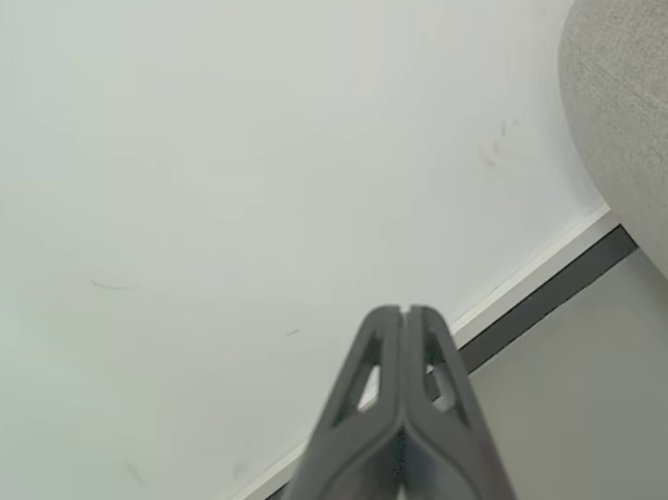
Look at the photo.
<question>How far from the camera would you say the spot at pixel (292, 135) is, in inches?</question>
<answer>23.5</answer>
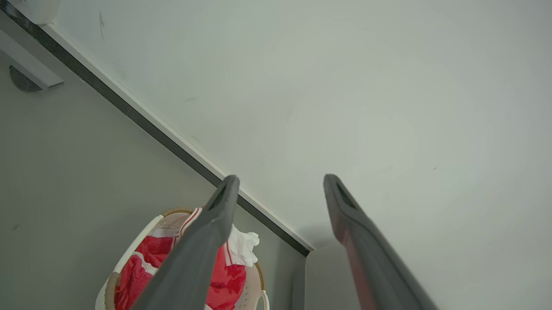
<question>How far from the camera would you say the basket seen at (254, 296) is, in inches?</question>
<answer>19.1</answer>
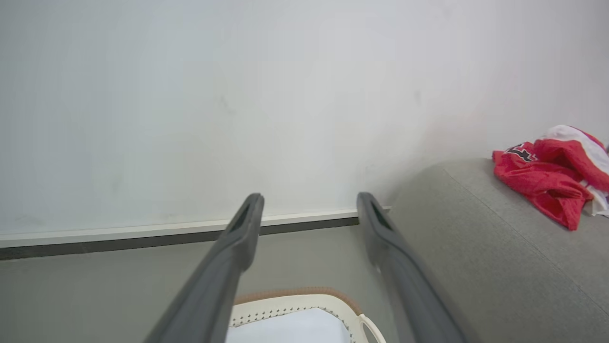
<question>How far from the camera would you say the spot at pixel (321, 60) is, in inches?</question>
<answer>17.2</answer>
